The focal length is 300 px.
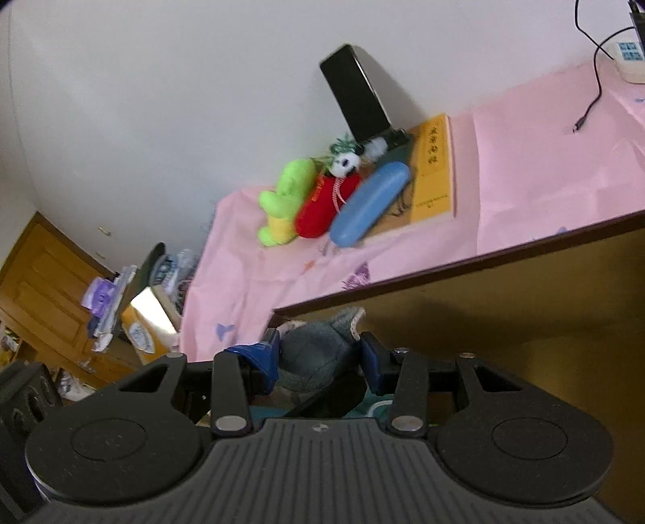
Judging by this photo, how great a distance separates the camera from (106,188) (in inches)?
36.83

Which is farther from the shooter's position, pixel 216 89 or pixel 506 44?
pixel 216 89

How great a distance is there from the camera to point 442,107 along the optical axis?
423 mm

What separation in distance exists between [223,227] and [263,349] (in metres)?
0.632

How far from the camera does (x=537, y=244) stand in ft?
0.377

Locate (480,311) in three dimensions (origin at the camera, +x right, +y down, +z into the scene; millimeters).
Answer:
(99, 30, 166)

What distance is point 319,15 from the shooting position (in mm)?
347

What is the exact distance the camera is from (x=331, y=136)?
0.543 meters

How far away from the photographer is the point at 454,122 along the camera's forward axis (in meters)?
0.410

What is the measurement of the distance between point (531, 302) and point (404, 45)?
41.0 cm

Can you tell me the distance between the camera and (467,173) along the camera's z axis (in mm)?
331

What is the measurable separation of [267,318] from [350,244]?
0.182 metres

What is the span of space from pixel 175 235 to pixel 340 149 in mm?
829

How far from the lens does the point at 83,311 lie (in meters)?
1.652

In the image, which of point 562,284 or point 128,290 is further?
point 128,290

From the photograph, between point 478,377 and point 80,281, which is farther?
point 80,281

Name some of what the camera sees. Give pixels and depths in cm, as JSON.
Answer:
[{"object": "grey-green cloth", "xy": [319, 347], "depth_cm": 12.6}]

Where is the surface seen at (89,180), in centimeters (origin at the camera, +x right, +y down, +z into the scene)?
(-94.6, -33.7, 92.5)
